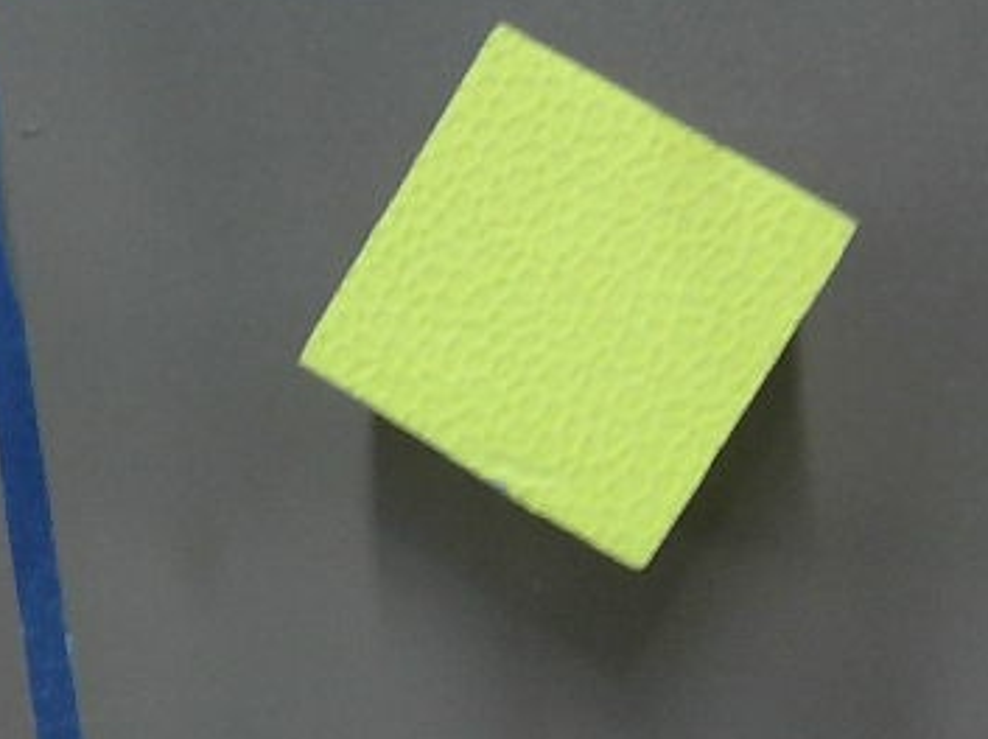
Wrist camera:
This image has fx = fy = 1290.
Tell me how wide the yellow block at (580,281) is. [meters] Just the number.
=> 0.058
